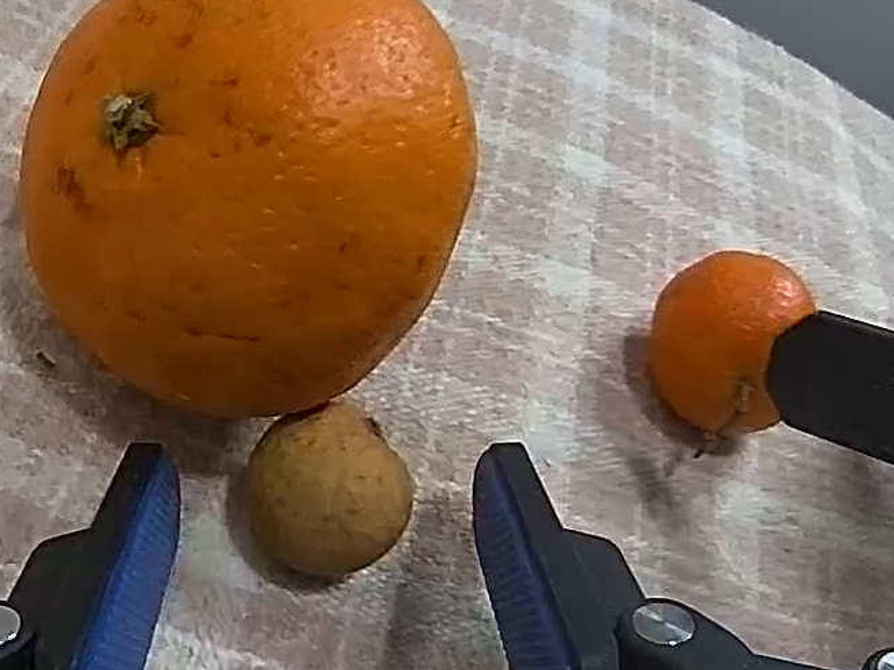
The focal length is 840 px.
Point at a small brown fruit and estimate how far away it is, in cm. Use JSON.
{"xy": [330, 489], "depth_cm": 11.1}
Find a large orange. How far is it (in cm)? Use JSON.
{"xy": [248, 176], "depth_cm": 9.8}
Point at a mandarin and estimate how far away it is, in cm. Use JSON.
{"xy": [718, 332], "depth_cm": 14.6}
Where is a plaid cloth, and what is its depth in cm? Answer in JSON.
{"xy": [684, 108], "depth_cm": 23.2}
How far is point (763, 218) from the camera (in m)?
0.210
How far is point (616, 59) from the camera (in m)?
0.237
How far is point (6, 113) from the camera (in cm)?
16.2
